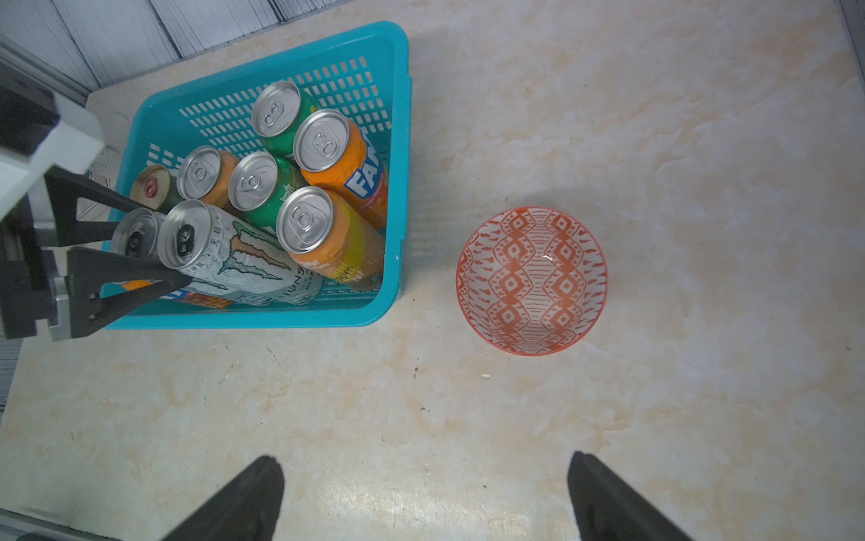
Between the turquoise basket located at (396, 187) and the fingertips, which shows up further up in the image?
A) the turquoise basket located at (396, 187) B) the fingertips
A) the turquoise basket located at (396, 187)
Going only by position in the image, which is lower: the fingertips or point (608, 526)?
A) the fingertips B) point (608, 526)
B) point (608, 526)
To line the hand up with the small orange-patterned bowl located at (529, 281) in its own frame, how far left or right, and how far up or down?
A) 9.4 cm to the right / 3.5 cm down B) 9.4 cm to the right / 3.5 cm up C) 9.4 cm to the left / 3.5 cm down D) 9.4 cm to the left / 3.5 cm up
A) 9.4 cm to the right / 3.5 cm down
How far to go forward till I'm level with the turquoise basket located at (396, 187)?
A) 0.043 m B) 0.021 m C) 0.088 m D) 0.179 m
D) 0.179 m
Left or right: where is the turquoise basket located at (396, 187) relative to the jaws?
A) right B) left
B) left
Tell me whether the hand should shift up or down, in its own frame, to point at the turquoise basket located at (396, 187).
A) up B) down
A) up
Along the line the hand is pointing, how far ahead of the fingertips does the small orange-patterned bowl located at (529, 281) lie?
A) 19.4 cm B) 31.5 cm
A) 19.4 cm
